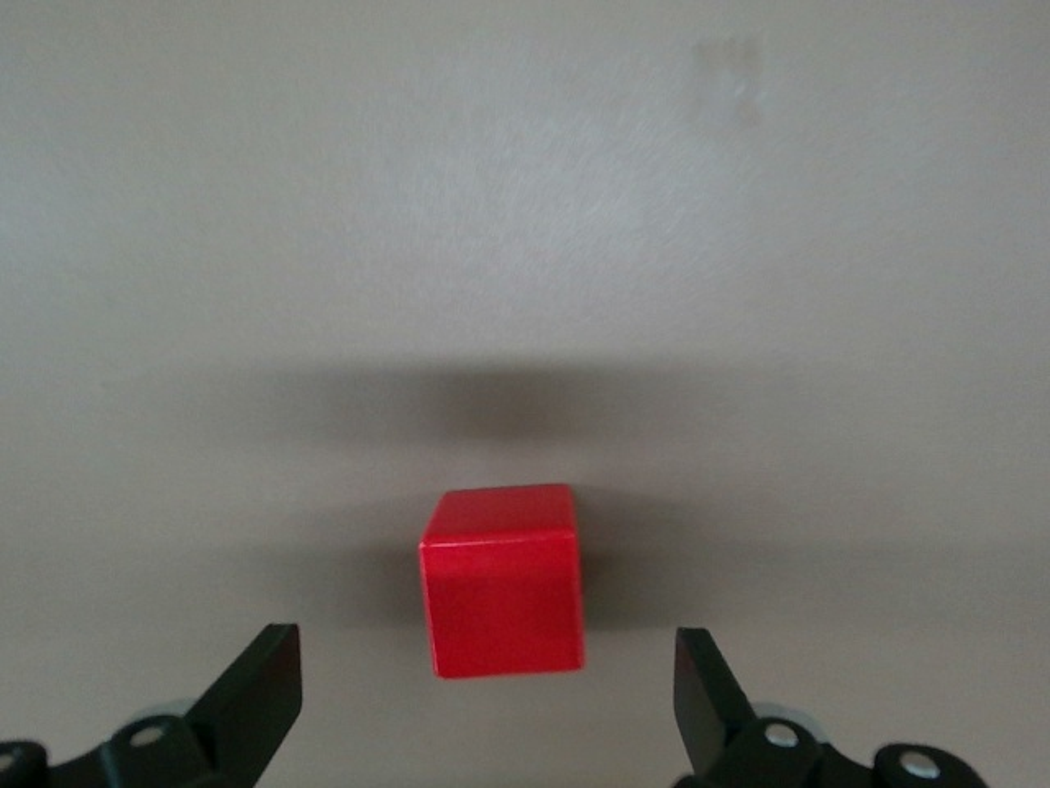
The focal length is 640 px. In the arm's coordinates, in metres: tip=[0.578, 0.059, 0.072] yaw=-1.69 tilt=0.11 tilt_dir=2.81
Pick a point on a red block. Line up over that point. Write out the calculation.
Red block: pixel (497, 549)
Where the gripper would land: (500, 576)
Error right in the picture ≈ -0.001 m
Error up in the picture ≈ 0.009 m
Picture right, in the arm's axes = (cos(yaw), sin(yaw)) = (cos(-1.69), sin(-1.69)) = (-0.119, -0.993)
Picture up, in the arm's axes = (-sin(yaw), cos(yaw)) = (0.993, -0.119)
Move = error right × picture right + error up × picture up = -0.001 × (-0.119, -0.993) + 0.009 × (0.993, -0.119) = (0.009, 0.000) m
Target = tip + move = (0.578, 0.059) + (0.009, 0.000) = (0.587, 0.059) m
Length of the move = √(0.009² + 0.000²) = 0.009 m
Lined up to begin with (within 0.02 m)? 0.009 < 0.02, so yes
